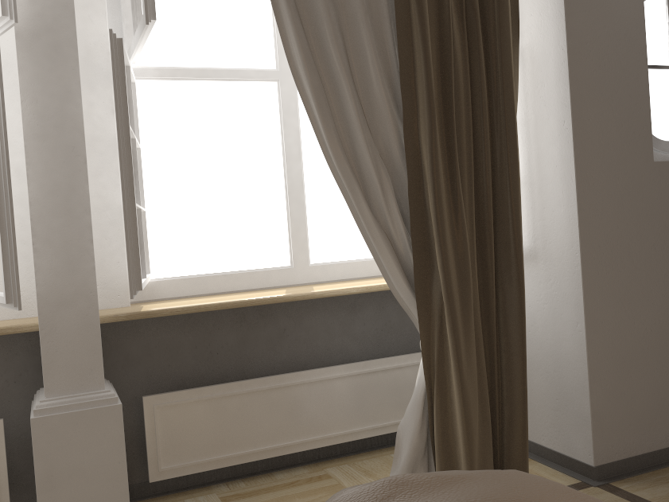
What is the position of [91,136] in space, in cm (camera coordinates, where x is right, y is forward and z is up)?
(-99, 290, 47)

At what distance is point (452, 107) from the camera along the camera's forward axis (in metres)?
2.59

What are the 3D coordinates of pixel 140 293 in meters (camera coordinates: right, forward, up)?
(-0.84, 3.09, -0.18)

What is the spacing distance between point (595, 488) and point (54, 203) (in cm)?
227

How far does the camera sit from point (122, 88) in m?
2.42

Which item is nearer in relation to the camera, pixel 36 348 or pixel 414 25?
pixel 414 25

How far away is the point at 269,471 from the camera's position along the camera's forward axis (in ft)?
10.4

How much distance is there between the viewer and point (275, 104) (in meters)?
3.37

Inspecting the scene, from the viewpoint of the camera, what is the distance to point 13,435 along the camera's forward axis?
111 inches

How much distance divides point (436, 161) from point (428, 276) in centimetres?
42

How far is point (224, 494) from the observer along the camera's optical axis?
9.68 ft

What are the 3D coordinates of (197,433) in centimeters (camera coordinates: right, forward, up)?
(-57, 297, -76)

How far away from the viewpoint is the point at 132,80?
9.78 feet

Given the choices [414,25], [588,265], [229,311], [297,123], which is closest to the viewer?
[414,25]

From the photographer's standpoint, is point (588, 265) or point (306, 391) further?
point (306, 391)

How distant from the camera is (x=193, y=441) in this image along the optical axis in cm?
296

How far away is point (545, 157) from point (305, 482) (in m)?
1.69

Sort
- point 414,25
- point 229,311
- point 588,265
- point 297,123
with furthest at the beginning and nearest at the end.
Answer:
1. point 297,123
2. point 229,311
3. point 588,265
4. point 414,25

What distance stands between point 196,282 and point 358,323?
2.55ft

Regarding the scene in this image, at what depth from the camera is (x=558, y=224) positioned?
2827 millimetres

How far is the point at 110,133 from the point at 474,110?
148 centimetres

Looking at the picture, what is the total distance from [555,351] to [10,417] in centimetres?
220
